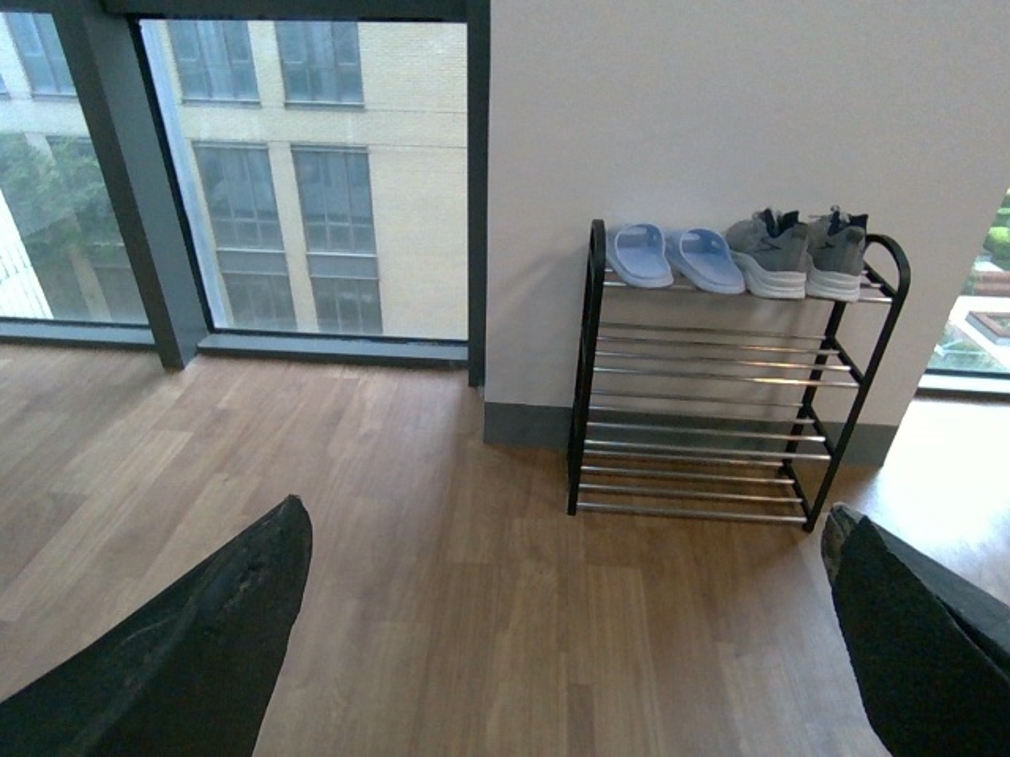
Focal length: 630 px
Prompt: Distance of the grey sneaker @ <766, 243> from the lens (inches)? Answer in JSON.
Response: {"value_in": 39.3}

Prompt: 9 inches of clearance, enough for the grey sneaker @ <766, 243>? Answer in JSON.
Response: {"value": true}

